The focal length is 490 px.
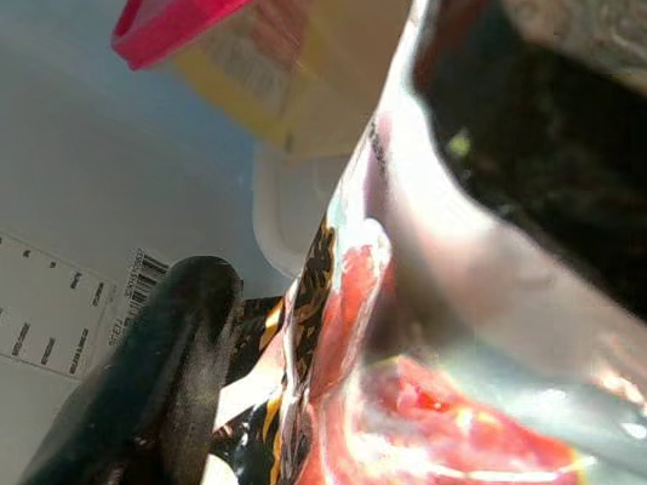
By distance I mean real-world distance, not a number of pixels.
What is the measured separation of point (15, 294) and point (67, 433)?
144mm

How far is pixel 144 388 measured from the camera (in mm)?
62

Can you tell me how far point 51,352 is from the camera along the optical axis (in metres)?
0.179

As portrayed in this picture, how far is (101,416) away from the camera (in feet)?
0.192

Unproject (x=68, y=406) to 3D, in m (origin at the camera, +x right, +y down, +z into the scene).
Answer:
(-0.033, 0.021, 0.062)

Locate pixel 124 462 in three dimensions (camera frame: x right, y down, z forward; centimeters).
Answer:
(-2.3, 2.5, 5.6)

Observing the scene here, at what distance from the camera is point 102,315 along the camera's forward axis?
198mm

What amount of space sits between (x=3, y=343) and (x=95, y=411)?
0.453ft

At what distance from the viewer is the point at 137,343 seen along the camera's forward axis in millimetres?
68

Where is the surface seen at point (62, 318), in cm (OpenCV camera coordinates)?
(-10.0, 2.9, 18.6)

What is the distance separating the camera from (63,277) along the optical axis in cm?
19.1

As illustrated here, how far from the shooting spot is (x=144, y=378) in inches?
2.47

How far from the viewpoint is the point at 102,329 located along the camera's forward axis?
7.71 inches

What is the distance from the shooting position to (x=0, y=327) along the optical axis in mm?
169
